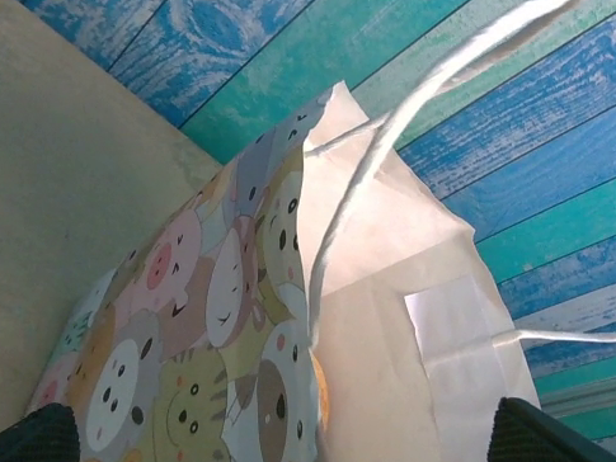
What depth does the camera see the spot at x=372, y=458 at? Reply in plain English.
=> 263mm or so.
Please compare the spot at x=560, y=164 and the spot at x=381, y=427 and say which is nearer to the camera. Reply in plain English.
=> It's the spot at x=381, y=427.
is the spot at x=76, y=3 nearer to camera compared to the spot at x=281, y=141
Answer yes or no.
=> no
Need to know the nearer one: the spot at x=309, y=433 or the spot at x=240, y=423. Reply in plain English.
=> Closer: the spot at x=309, y=433
